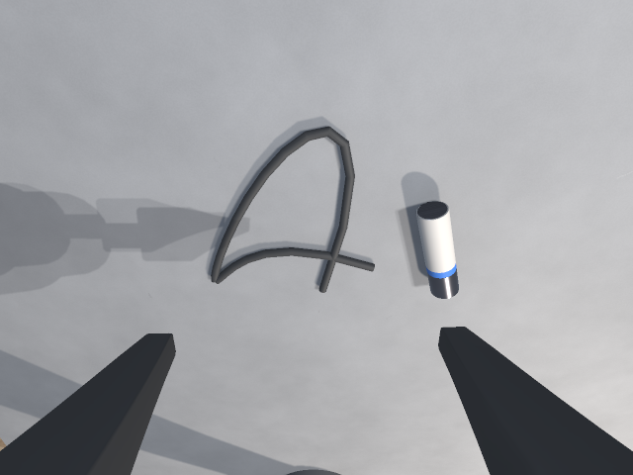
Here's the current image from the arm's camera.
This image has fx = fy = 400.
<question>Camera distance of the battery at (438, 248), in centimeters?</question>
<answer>23.1 cm</answer>
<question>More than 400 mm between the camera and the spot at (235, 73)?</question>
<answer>No</answer>
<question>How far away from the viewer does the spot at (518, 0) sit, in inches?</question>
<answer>6.7 in</answer>
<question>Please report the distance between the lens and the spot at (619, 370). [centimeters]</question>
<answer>32.7 cm</answer>
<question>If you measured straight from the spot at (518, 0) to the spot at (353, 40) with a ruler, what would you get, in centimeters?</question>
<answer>7.2 cm</answer>
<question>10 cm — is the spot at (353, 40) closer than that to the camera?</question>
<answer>No</answer>
